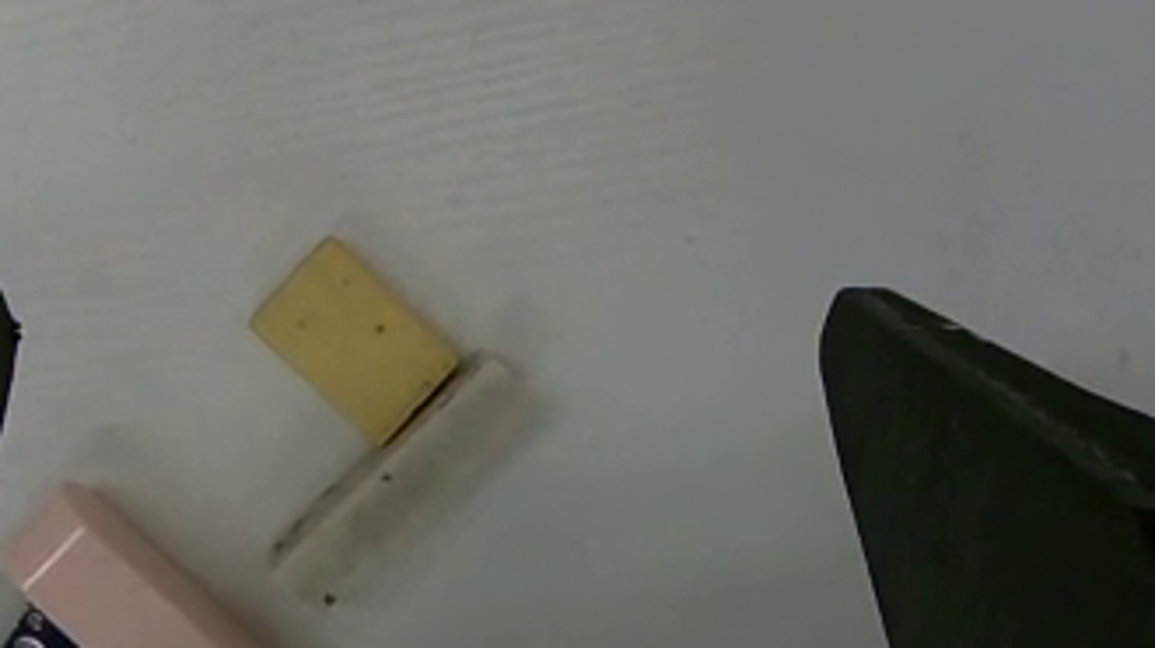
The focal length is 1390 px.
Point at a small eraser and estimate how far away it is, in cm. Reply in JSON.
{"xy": [337, 324], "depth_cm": 24.3}
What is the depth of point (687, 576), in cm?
25.8
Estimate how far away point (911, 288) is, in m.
0.265
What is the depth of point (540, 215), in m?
0.258
